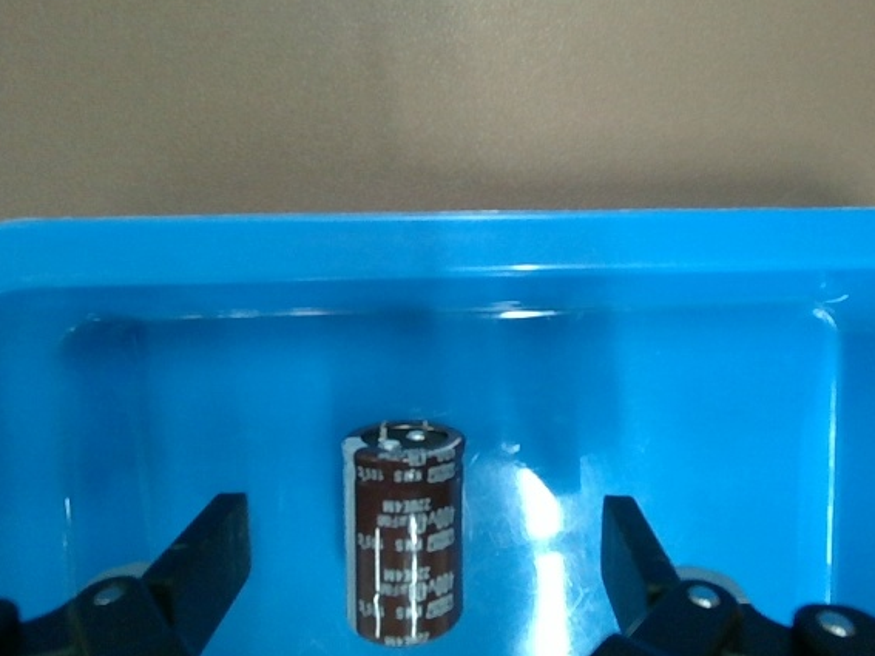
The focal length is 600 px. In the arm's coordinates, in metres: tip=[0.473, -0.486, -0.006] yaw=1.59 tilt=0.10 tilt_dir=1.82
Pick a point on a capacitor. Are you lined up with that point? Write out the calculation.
Capacitor: pixel (402, 465)
Where the gripper would land: (425, 529)
Offset right in the image ~ -0.006 m
Offset up in the image ~ 0.024 m
Image right, in the arm's axes = (cos(yaw), sin(yaw)) = (cos(1.59), sin(1.59)) = (-0.019, 1.000)
Image up, in the arm's axes = (-sin(yaw), cos(yaw)) = (-1.000, -0.019)
Move = offset right * image right + offset up * image up = -0.006 * (-0.019, 1.000) + 0.024 * (-1.000, -0.019) = (-0.024, -0.006) m
New position = tip + move = (0.473, -0.486) + (-0.024, -0.006) = (0.449, -0.492) m
Length of the move = sqrt((-0.024)**2 + (-0.006)**2) = 0.025 m
Lined up (within 0.02 m)? 0.025 >= 0.02, so no
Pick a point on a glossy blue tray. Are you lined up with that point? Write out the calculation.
Glossy blue tray: pixel (733, 369)
Where the gripper would land: (425, 529)
Offset right in the image ~ 0.089 m
Offset up in the image ~ 0.040 m
Image right, in the arm's axes = (cos(yaw), sin(yaw)) = (cos(1.59), sin(1.59)) = (-0.019, 1.000)
Image up, in the arm's axes = (-sin(yaw), cos(yaw)) = (-1.000, -0.019)
Move = offset right * image right + offset up * image up = 0.089 * (-0.019, 1.000) + 0.040 * (-1.000, -0.019) = (-0.042, 0.088) m
New position = tip + move = (0.473, -0.486) + (-0.042, 0.088) = (0.431, -0.398) m
Length of the move = sqrt((-0.042)**2 + 0.088**2) = 0.098 m
Lined up (within 0.02 m)? 0.098 >= 0.02, so no
